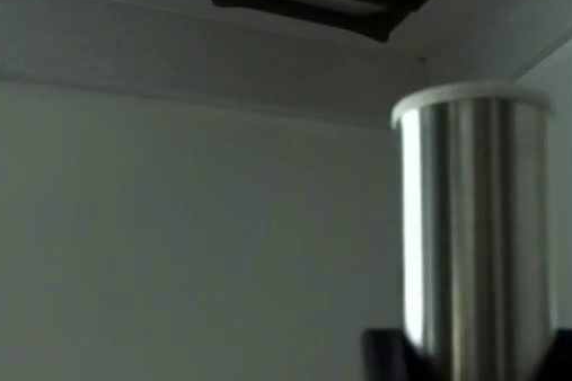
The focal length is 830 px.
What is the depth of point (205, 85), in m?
0.892
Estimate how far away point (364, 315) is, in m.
0.936
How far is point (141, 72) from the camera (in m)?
0.858
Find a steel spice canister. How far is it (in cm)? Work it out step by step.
Pixel: (475, 205)
Edge pixels: (403, 301), (553, 297)
Span in the image = √((553 - 403)² + (301 - 297)²) = 150 px
Actual span ≈ 2.8 cm
Depth = focal length × actual span / span in the image = 830 × 2.8 / 150 = 15.5 cm
